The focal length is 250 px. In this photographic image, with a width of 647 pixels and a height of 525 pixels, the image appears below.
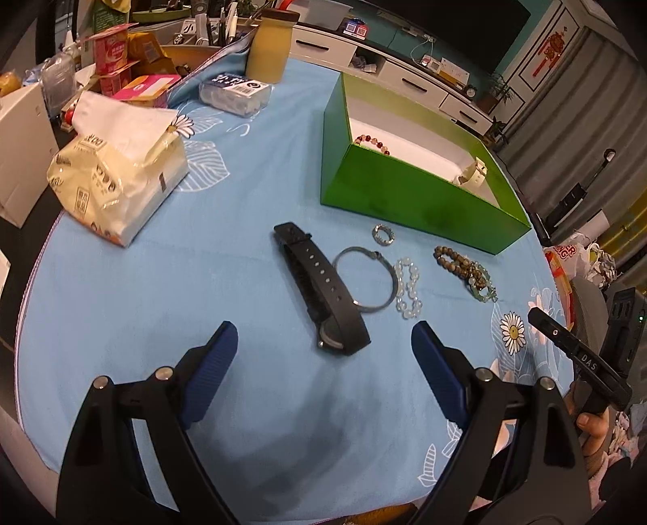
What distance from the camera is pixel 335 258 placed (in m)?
0.206

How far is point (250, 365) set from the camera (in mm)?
144

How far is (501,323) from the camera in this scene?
24.0 centimetres

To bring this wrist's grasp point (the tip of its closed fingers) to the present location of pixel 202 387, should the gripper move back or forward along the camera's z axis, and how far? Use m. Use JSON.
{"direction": "back", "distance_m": 0.058}

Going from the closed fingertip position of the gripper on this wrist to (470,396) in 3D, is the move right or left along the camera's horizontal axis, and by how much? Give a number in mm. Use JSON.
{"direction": "right", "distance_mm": 48}

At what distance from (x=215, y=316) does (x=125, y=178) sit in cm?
11.7

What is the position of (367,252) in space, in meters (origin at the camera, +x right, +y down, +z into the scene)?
(0.039, -0.003, 0.218)

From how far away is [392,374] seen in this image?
170 mm

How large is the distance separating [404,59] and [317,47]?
66.4 cm

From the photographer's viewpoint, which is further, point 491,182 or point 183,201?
point 491,182

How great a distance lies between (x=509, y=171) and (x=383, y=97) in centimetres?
269.2

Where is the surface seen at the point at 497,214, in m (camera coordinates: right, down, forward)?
(0.195, -0.046, 0.226)

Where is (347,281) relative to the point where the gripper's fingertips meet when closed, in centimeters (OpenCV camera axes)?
(2.0, -1.4, 6.9)

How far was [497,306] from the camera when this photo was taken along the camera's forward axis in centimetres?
25.2

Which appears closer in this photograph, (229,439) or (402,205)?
(229,439)

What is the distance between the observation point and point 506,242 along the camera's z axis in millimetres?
273

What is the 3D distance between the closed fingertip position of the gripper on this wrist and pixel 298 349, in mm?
44

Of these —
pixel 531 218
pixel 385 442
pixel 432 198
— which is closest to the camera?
pixel 385 442

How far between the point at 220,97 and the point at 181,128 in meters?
0.072

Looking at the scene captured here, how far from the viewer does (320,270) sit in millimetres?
164

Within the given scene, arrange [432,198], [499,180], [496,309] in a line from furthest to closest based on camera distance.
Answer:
1. [499,180]
2. [496,309]
3. [432,198]

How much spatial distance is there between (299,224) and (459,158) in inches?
14.10

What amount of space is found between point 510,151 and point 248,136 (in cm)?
296.9

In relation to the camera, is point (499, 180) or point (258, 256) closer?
point (258, 256)

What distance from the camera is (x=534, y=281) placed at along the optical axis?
0.326m

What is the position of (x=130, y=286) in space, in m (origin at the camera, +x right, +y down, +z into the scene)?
(-0.137, 0.021, 0.137)

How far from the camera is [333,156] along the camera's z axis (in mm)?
218
